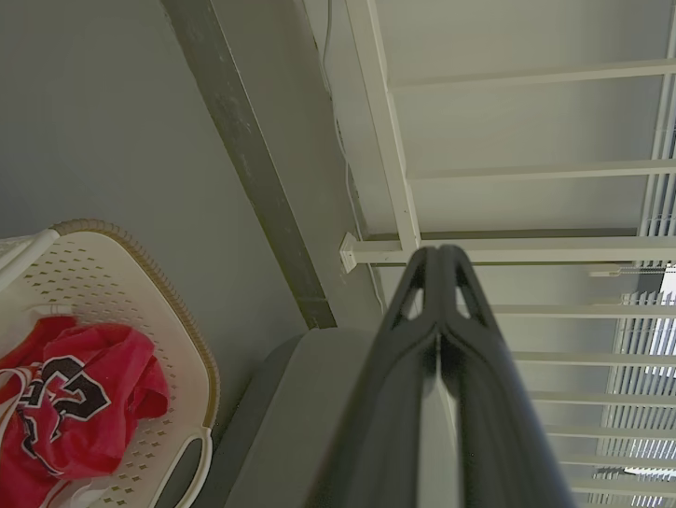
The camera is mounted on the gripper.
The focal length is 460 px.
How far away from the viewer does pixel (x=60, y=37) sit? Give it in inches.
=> It's 20.5 inches away.
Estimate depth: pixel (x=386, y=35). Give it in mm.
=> Estimated at 943 millimetres.
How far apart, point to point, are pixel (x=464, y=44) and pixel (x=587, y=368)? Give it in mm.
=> I get 930 millimetres.
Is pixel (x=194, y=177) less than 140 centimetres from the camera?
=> yes
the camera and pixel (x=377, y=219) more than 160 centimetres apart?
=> no
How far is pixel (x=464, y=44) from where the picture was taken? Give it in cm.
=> The camera is 91.1 centimetres from pixel (x=464, y=44).
